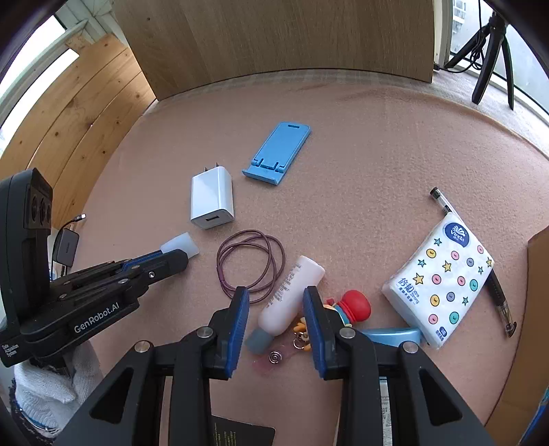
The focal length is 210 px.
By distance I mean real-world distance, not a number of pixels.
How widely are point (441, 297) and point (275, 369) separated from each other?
4.68 inches

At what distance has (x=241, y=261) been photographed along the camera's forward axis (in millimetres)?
165

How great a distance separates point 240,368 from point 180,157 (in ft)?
0.813

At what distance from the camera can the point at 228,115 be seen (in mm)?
247

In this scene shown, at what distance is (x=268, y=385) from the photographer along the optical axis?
0.125 metres

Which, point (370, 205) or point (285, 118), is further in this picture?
point (285, 118)

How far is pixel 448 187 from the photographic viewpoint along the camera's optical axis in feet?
0.446

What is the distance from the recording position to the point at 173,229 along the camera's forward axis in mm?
199

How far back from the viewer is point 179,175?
0.226 metres

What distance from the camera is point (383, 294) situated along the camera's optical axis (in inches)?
5.02

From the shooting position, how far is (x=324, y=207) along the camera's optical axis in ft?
0.532

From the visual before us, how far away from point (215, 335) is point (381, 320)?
0.107 metres

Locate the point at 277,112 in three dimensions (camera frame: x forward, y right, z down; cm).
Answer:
(22.1, 0.2, -15.0)

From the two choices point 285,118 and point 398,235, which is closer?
point 398,235

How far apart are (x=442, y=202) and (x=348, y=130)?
0.375ft

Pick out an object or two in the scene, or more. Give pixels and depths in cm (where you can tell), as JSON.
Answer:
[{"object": "white charger", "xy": [212, 197], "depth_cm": 16.7}, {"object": "cardboard box", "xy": [539, 274]}, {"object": "wooden board", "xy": [274, 41]}, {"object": "grey cap", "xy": [260, 341], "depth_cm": 12.6}, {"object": "red-capped figure keychain", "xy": [355, 305], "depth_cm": 11.8}]

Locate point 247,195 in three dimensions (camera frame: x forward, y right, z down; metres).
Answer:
(0.187, -0.025, -0.038)

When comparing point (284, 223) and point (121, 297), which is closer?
point (121, 297)
